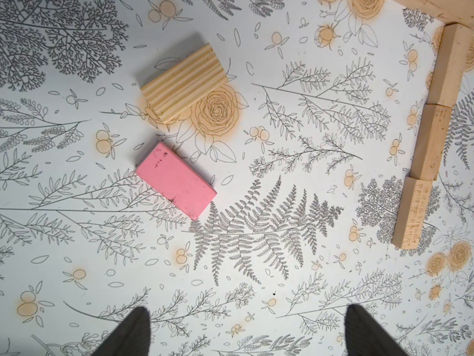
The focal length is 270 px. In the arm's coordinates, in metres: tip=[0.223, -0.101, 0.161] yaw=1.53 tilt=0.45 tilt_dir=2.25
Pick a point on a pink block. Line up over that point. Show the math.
Pink block: pixel (176, 180)
Spot straight below the gripper: (187, 202)
Error right in the image ~ -0.008 m
Error up in the image ~ 0.018 m
Image right, in the arm's axes = (cos(yaw), sin(yaw)) = (cos(1.53), sin(1.53)) = (0.041, 0.999)
Image up, in the arm's axes = (-sin(yaw), cos(yaw)) = (-0.999, 0.041)
Move = error right * image right + error up * image up = -0.008 * (0.041, 0.999) + 0.018 * (-0.999, 0.041) = (-0.018, -0.007) m
Target = tip + move = (0.223, -0.101) + (-0.018, -0.007) = (0.205, -0.108) m
Distance to move = sqrt((-0.018)**2 + (-0.007)**2) = 0.019 m
Already lined up (within 0.02 m)? 0.019 < 0.02, so yes
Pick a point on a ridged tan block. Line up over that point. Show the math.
Ridged tan block: pixel (184, 89)
Spot straight below the gripper: (187, 202)
Error right in the image ~ 0.001 m
Error up in the image ~ 0.082 m
Image right, in the arm's axes = (cos(yaw), sin(yaw)) = (cos(1.53), sin(1.53)) = (0.041, 0.999)
Image up, in the arm's axes = (-sin(yaw), cos(yaw)) = (-0.999, 0.041)
Move = error right * image right + error up * image up = 0.001 * (0.041, 0.999) + 0.082 * (-0.999, 0.041) = (-0.082, 0.004) m
Target = tip + move = (0.223, -0.101) + (-0.082, 0.004) = (0.141, -0.097) m
Distance to move = sqrt((-0.082)**2 + 0.004**2) = 0.082 m
Already lined up (within 0.02 m)? 0.082 >= 0.02, so no
